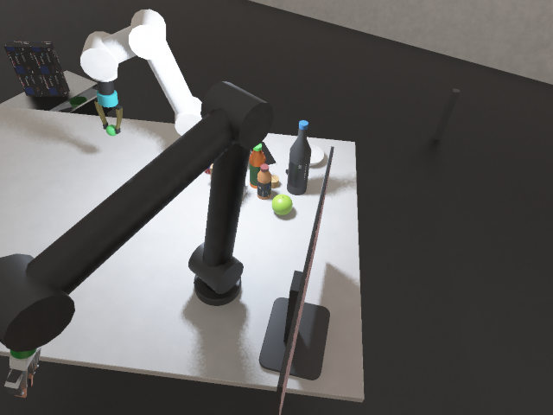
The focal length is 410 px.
need distance the bottle seen at (299, 162) to the point at (310, 326)
No need to be exact. Write numbers in words. -> Fifty-six centimetres.
What distance separates the monitor seen at (308, 327) from the point at (25, 256)? No need to be exact. Write numbers in words. -> Seventy-five centimetres.
Is the gap between the camera and the bottle seen at (299, 162) smaller than 300 centimetres? -> Yep.
How far apart, point to point, are the point at (333, 276) and the point at (367, 343)? No need to be exact. Write numbers in words. -> Ninety-one centimetres.
The point at (367, 343) vs the point at (78, 346): is the first one nearer the camera? -> Nope.
Using depth, how far is the point at (160, 226) from the point at (181, 82)? No need to be exact. Write numbers in words. -> Fifty centimetres.
How far from the camera would you say the monitor seen at (308, 327) is? No need to be exact. Write numbers in words. -> One hundred seventeen centimetres.
